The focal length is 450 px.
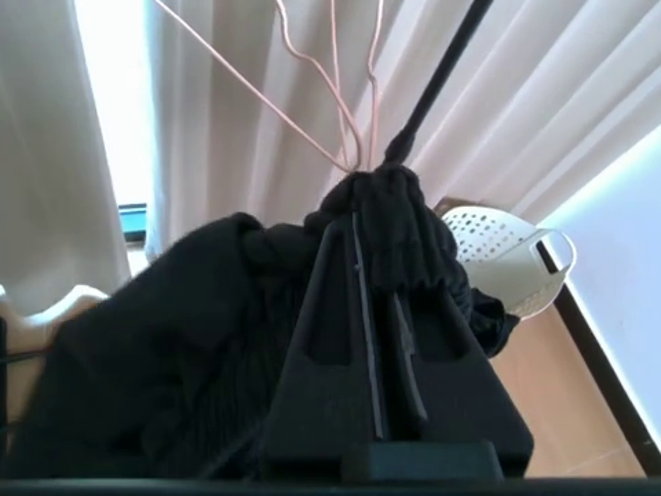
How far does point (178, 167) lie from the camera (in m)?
0.836

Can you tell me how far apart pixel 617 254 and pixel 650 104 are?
459 millimetres

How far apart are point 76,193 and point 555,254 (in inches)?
57.99

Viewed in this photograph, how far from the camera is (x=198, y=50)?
2.160 feet

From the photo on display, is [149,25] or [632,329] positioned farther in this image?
[632,329]

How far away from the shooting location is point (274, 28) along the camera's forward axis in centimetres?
67.4

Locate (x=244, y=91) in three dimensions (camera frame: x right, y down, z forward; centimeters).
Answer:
(-14.6, -26.7, 76.5)

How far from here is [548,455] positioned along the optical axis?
133.0cm

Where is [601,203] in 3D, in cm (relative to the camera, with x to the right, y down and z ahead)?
(88.8, -14.7, 145.1)

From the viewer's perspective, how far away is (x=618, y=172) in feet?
4.613

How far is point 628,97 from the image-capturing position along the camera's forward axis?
1.126 metres

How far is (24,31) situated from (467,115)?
0.817 meters

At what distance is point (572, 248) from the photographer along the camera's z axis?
147.7cm

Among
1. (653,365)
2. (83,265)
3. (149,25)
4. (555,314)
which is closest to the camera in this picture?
(149,25)

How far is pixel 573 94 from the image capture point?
3.437 ft

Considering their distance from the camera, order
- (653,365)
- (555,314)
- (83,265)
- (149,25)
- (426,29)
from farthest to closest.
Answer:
(555,314) → (653,365) → (83,265) → (426,29) → (149,25)

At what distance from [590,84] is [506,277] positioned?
64.3cm

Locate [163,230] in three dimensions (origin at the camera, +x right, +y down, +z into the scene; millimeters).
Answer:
(-371, -39, 1000)

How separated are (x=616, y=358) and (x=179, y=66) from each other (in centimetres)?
151.3

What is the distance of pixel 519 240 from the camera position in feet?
4.717

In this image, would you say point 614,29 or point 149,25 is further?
point 614,29

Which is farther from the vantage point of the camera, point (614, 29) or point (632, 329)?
point (632, 329)

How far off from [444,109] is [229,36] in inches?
19.14
